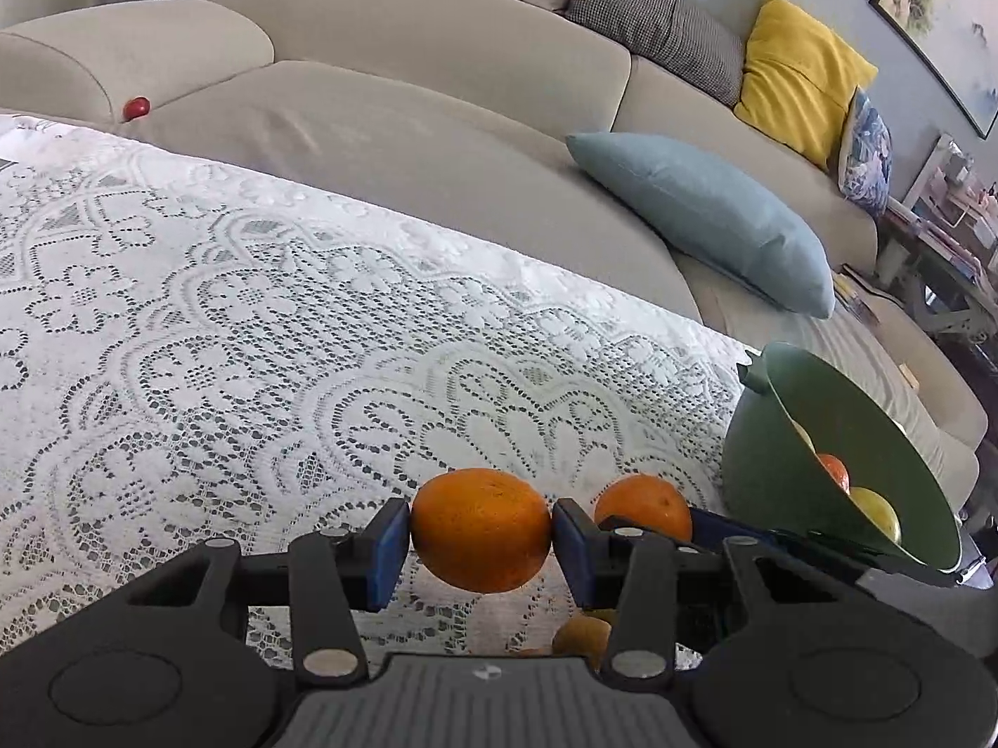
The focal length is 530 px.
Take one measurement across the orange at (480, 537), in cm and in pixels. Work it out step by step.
True size ≈ 3.5 cm
Edges: (480, 469), (480, 592)
Size in the image = 592 − 469 = 123 px
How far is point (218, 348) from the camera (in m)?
0.235
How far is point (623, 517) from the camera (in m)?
0.213
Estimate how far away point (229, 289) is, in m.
0.271
